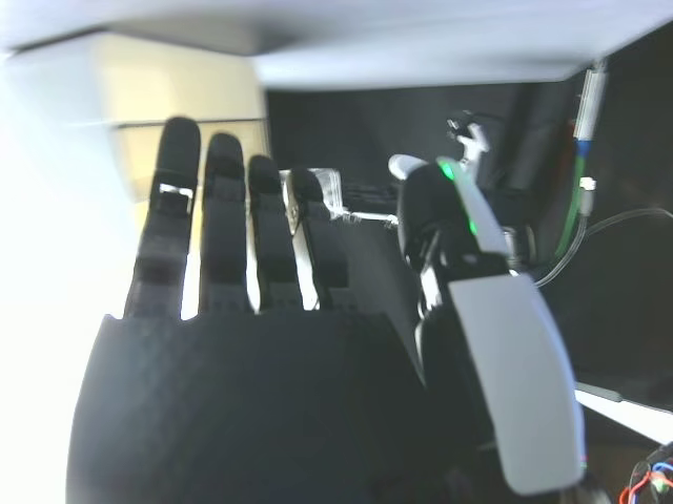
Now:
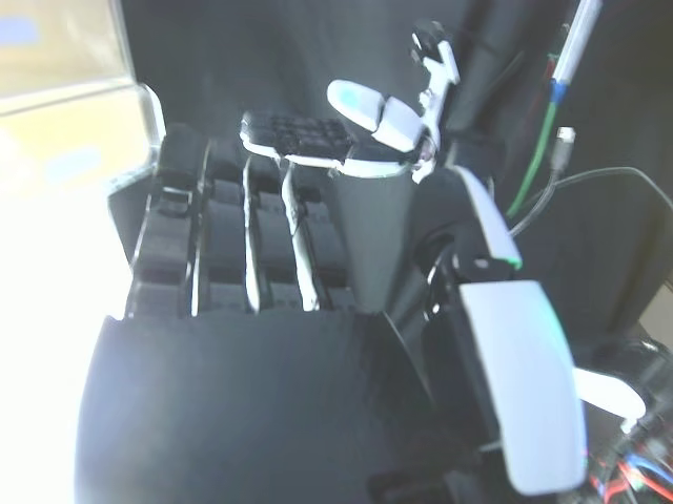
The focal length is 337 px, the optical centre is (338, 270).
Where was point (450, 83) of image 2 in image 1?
[482, 152]
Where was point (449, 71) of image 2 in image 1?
[479, 143]
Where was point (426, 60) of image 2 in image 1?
[460, 137]
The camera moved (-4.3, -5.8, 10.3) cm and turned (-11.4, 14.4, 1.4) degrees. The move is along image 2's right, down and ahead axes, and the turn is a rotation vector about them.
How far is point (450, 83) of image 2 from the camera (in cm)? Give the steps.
In image 1: (482, 152)
Lens distortion: small
Without the rotation = (482, 152) rotated by (11.4, -14.4, -1.4) degrees = (394, 79)
Disparity in x = 394 - 450 = -56 px
Pixels from centre = 394 - 338 = 56 px
Depth = (focal length * move right - pixels from centre * move ahead) / disparity = (337 * (-4.3) - 56 * 10.3) / (-56) = (-1449.1 - 576.8) / (-56) = -2025.9 / (-56) = 36.2 cm
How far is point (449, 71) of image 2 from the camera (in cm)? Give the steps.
In image 1: (479, 143)
Lens distortion: small
Without the rotation = (479, 143) rotated by (11.4, -14.4, -1.4) degrees = (392, 69)
Disparity in x = 392 - 449 = -57 px
Pixels from centre = 392 - 338 = 54 px
Depth = (focal length * move right - pixels from centre * move ahead) / disparity = (337 * (-4.3) - 54 * 10.3) / (-57) = (-1449.1 - 556.2) / (-57) = -2005.3 / (-57) = 35.2 cm
